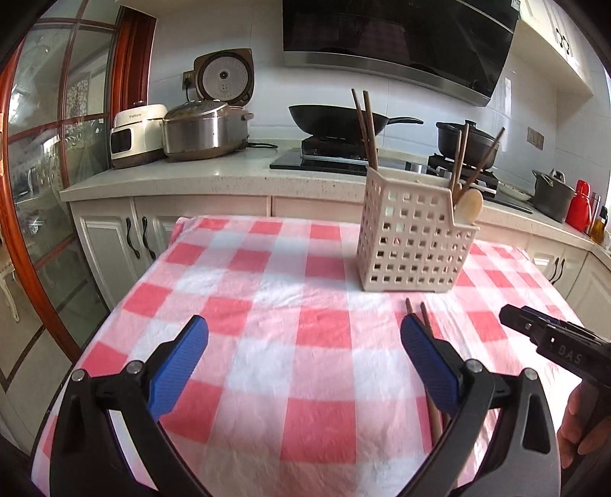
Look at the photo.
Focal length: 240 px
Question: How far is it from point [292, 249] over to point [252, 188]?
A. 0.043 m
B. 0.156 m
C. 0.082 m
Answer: B

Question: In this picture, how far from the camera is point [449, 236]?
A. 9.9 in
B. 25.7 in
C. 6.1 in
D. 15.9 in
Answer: A

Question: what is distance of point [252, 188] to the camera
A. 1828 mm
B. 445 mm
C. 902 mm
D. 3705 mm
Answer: B

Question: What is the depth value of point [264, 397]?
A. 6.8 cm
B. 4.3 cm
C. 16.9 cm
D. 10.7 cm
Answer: C

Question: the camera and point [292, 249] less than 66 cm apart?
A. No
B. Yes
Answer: B

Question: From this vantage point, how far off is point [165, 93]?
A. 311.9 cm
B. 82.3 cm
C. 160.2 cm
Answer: B

